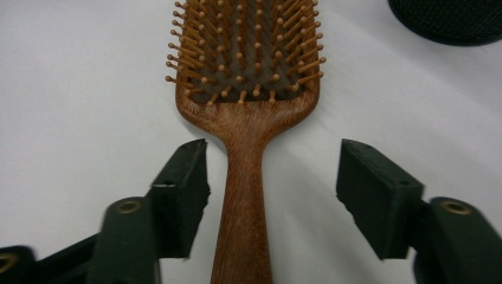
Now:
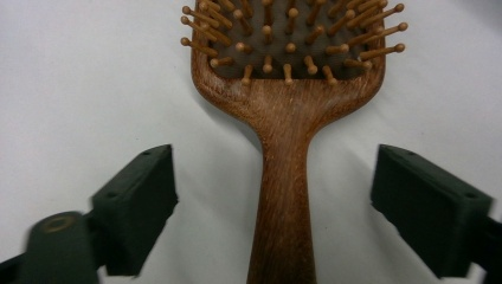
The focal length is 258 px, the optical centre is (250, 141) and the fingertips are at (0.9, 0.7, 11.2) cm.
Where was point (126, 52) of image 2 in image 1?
[128, 89]
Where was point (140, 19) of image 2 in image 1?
[139, 64]
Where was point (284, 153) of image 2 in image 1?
[242, 155]
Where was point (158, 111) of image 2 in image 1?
[152, 132]
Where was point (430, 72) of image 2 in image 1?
[361, 92]
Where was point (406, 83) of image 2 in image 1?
[343, 101]
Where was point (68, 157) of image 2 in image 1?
[83, 170]
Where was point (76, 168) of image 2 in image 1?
[89, 178]
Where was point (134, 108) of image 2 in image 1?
[134, 130]
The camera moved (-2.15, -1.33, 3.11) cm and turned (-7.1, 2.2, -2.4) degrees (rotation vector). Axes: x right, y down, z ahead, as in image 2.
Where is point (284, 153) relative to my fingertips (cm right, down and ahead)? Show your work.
Match in image 1: (242, 155)
Lens distortion: small
Corrected for the turn = (242, 155) rotated by (7.1, -2.2, 2.4) degrees = (232, 122)
Parallax in x = 232 − 284 = -52 px
Pixels from centre = 232 − 250 = -18 px
Depth = (focal length × move right − pixels from centre × move ahead) ÷ parallax = (258 × (-2.15) − (-18) × 3.11) ÷ (-52) = (-554.7 − (-55.98)) ÷ (-52) = -498.72 ÷ (-52) = 9.6 cm
Right of the camera = (x − centre x) × depth ÷ focal length = (284 − 250) × 9.6 ÷ 258 = 1.3 cm
Down from the camera = (y − centre y) × depth ÷ focal length = (153 − 141) × 9.6 ÷ 258 = 0.4 cm
From the fingertips = (right, down, depth) − fingertips = (1.3, 0.4, 9.6) − (0.9, 0.7, 11.2) = (0.4, -0.3, -1.6) cm
Between the fingers? yes
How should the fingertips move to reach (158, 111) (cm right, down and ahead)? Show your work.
Match in image 1: (152, 132)
Lens distortion: small
Corrected for the turn = (152, 132) rotated by (7.1, -2.2, 2.4) degrees = (140, 95)
Parallax in x = 140 − 158 = -18 px
Pixels from centre = 140 − 250 = -110 px
Depth = (focal length × move right − pixels from centre × move ahead) ÷ parallax = (258 × (-2.15) − (-110) × 3.11) ÷ (-18) = (-554.7 − (-342.1)) ÷ (-18) = -212.6 ÷ (-18) = 11.8 cm
Right of the camera = (x − centre x) × depth ÷ focal length = (158 − 250) × 11.8 ÷ 258 = -4.2 cm
Down from the camera = (y − centre y) × depth ÷ focal length = (111 − 141) × 11.8 ÷ 258 = -1.4 cm
From the fingertips = (right, down, depth) − fingertips = (-4.2, -1.4, 11.8) − (0.9, 0.7, 11.2) = (-5.1, -2.1, 0.6) cm
Between the fingers? no
